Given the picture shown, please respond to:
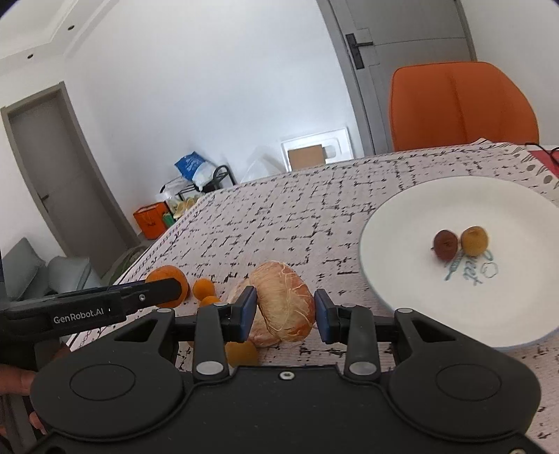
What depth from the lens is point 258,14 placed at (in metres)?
1.223

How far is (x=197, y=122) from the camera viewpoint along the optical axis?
178.6 centimetres

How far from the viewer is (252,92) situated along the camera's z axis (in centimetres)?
156.3

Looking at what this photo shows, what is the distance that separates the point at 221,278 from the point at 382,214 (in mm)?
187

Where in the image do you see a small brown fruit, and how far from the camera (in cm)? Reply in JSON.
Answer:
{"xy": [445, 243], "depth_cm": 18.9}

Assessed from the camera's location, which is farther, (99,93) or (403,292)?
(99,93)

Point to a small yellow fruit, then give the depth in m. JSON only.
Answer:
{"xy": [474, 240], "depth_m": 0.176}

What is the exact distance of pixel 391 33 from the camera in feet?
3.601

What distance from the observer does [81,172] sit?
195.1 cm

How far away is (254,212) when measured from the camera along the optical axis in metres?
0.414

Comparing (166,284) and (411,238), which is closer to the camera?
(166,284)

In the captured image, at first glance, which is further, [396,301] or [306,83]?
[306,83]

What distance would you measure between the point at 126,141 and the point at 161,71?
2.640 ft

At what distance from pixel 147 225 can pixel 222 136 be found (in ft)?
4.130

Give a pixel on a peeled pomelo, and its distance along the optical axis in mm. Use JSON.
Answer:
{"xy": [284, 303], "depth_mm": 129}

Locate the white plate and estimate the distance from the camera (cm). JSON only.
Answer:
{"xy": [395, 223], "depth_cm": 23.1}

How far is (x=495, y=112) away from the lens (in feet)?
1.634

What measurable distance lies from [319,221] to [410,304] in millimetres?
173

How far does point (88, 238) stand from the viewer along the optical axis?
2.026 meters

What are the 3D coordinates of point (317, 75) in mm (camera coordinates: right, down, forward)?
(185, -956, 1395)

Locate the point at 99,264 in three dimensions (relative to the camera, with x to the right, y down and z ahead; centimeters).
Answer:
(-189.0, 34.4, 212.8)
